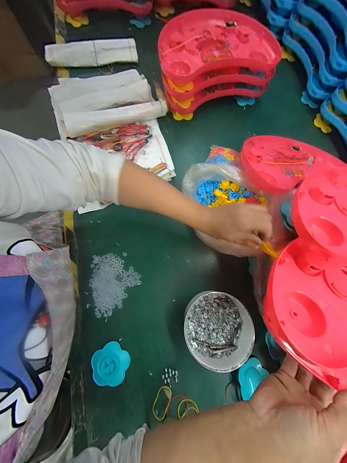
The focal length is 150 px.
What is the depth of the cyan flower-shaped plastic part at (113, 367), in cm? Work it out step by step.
Edges: (111, 341), (111, 387)
True span ≈ 10.2 cm
Span in the image = 387 - 341 = 46 px
Depth = focal length × true span / span in the image = 150 × 10.2 / 46 = 33.3 cm
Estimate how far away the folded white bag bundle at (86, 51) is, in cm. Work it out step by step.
Edges: (44, 57), (136, 50)
True span ≈ 31.9 cm
Span in the image = √((136 - 44)² + (57 - 50)²) = 92 px
Depth = focal length × true span / span in the image = 150 × 31.9 / 92 = 52.0 cm
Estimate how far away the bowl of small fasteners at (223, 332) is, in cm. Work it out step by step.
Edges: (219, 291), (219, 373)
True span ≈ 17.9 cm
Span in the image = 373 - 291 = 82 px
Depth = focal length × true span / span in the image = 150 × 17.9 / 82 = 32.7 cm
